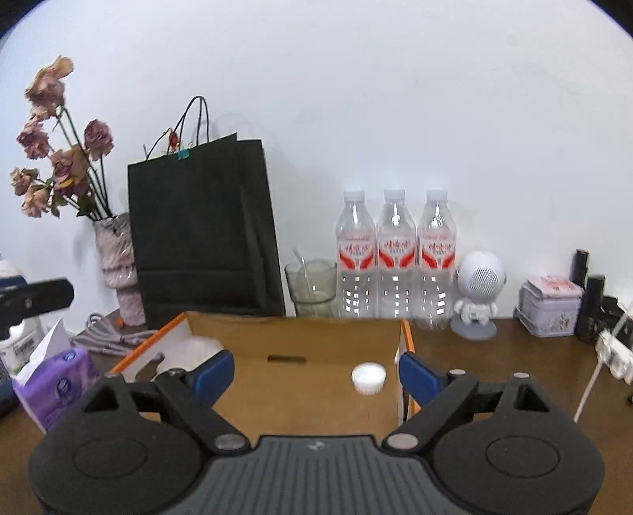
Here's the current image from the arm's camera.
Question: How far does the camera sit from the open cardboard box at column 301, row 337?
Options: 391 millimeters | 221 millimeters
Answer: 391 millimeters

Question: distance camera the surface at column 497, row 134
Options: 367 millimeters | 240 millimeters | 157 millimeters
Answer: 367 millimeters

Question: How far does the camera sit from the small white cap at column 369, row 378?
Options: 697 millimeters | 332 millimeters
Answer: 332 millimeters

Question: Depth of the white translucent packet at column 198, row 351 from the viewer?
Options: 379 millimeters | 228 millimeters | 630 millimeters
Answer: 379 millimeters

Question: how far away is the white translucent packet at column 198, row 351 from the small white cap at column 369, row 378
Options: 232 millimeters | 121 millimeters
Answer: 232 millimeters

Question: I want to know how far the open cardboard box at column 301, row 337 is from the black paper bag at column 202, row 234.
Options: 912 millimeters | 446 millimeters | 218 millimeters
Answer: 218 millimeters

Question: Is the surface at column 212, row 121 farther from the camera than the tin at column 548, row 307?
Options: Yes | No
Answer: Yes

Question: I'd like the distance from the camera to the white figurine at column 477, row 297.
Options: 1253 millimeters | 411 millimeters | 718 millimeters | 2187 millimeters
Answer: 411 millimeters

